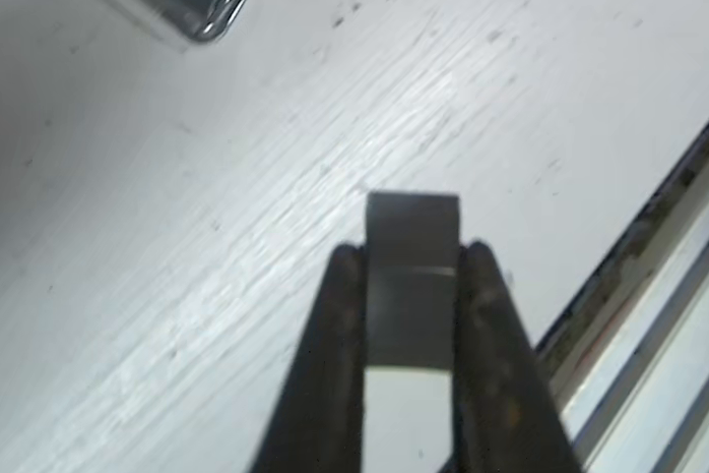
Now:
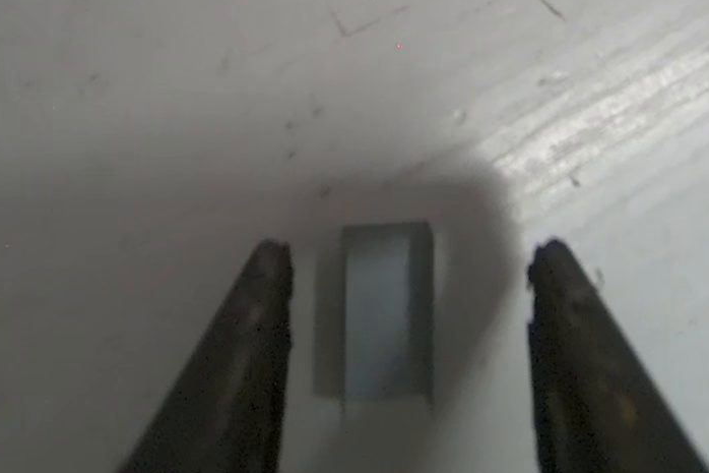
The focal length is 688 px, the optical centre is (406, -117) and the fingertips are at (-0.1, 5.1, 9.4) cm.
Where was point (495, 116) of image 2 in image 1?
[157, 205]
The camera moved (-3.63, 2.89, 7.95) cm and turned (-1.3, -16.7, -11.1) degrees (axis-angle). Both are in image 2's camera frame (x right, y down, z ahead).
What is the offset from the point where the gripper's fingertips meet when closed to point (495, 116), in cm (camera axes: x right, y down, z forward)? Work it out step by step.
Match in image 1: (157, 205)
Lens distortion: small
Corrected for the turn = (157, 205) rotated by (1.3, 16.7, 11.1) degrees = (317, 134)
Shift in x = 317 - 495 = -178 px
Pixels from centre = 317 - 406 = -89 px
Depth = (focal length · move right - pixels from centre · move ahead) / shift = (688 · (-3.63) - (-89) · 7.95) / (-178) = (-2497.44 - (-707.55)) / (-178) = -1789.89 / (-178) = 10.1 cm
Right of the camera ≈ 1.3 cm
Down from the camera ≈ 3.2 cm
From the fingertips = (right, down, depth) - fingertips = (1.3, 3.2, 10.1) - (-0.1, 5.1, 9.4) = (1.4, -1.9, 0.7) cm
Between the fingers? maybe
